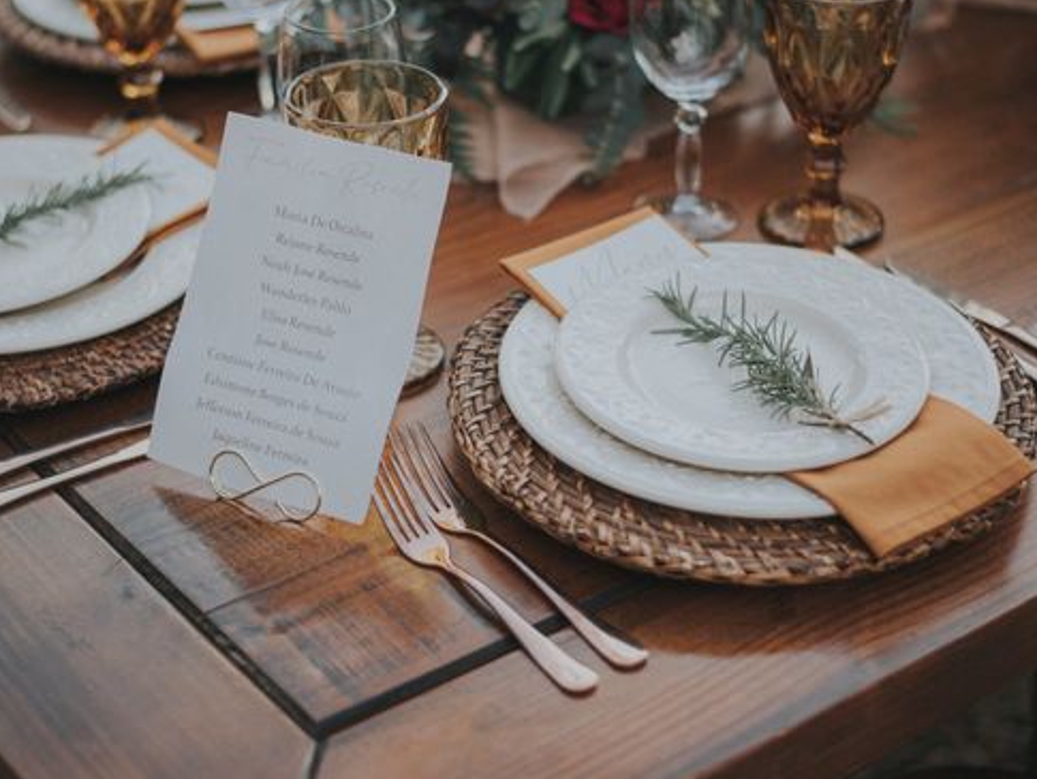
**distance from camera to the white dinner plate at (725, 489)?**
The white dinner plate at (725, 489) sits 4.4 ft from the camera.

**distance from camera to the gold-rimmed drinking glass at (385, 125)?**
The gold-rimmed drinking glass at (385, 125) sits 4.6 ft from the camera.

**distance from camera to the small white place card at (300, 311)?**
The small white place card at (300, 311) sits 4.6 ft from the camera.

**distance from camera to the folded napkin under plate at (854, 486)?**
The folded napkin under plate at (854, 486) sits 4.4 ft from the camera.

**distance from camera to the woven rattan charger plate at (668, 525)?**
The woven rattan charger plate at (668, 525) sits 4.4 ft from the camera.

